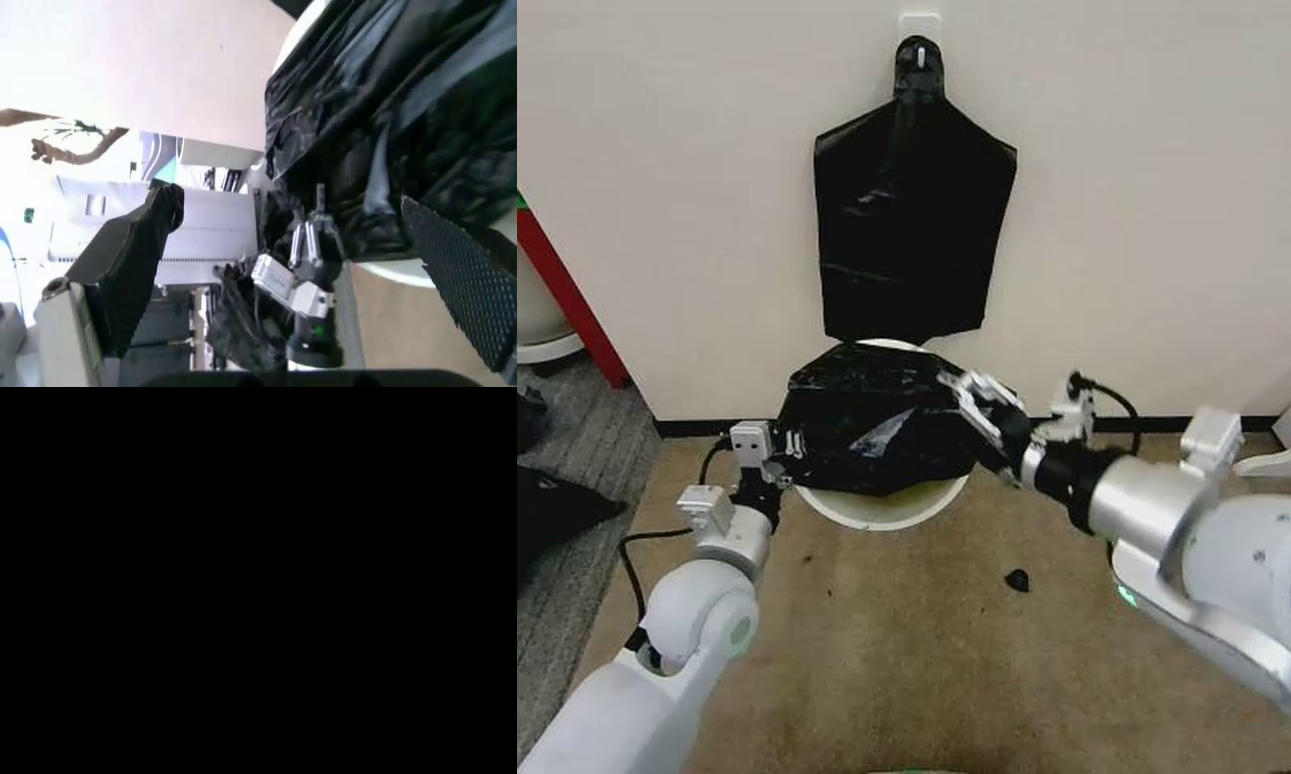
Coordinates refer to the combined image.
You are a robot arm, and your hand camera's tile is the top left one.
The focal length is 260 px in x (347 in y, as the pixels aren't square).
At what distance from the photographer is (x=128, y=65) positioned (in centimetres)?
52.9

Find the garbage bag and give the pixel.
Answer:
(388, 121)

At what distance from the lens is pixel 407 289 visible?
644 millimetres

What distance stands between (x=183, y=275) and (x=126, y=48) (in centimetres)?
85.5

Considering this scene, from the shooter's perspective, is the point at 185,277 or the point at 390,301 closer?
the point at 390,301

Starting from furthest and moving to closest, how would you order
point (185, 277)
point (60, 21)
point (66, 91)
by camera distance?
point (185, 277)
point (66, 91)
point (60, 21)

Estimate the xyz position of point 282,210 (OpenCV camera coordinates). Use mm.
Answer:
(112, 48, 1119)

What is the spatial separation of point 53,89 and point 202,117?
323 millimetres

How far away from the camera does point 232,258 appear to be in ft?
4.151

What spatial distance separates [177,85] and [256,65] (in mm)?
180

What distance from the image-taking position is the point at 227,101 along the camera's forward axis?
643 mm

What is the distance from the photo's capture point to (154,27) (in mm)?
474

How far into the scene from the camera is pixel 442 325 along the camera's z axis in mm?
561

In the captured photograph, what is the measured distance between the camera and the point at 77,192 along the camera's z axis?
1100 millimetres

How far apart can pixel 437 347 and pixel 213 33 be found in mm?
683

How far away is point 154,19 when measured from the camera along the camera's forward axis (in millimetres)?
461

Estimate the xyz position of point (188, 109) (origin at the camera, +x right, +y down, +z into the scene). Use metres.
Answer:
(-0.171, -0.162, 0.654)

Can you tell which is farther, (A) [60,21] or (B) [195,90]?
(B) [195,90]
